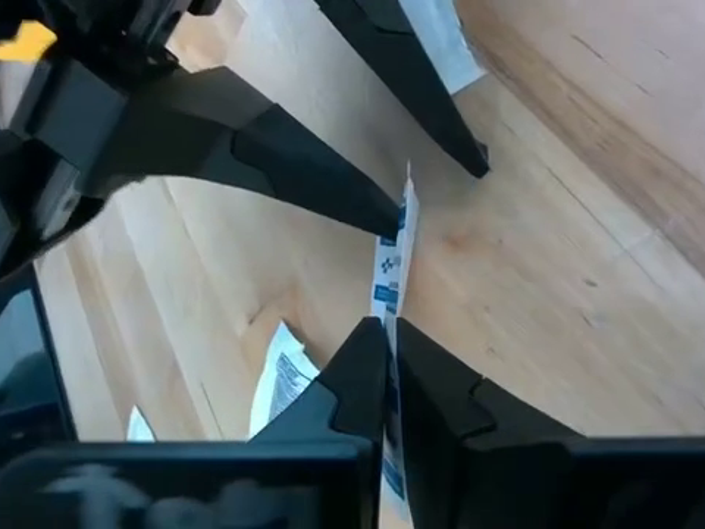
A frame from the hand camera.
**Question:** Which is the more faraway one, the spot at pixel (689, 47) or the spot at pixel (464, 435)? Answer in JSON.
**Answer:** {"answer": "spot at pixel (689, 47)"}

**Question:** How much more depth does the spot at pixel (58, 275) have than the spot at pixel (624, 27)? Use cm. Answer in JSON.
**Answer:** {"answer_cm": 23.3}

**Question:** How far are the spot at pixel (58, 275) and the spot at pixel (594, 191) from each other? Use cm. Answer in JSON.
**Answer:** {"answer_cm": 34.4}

**Question:** Please compute the straight-line distance between the spot at pixel (301, 31) and the spot at pixel (689, 47). Use cm. Answer in JSON.
**Answer:** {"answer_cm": 11.5}

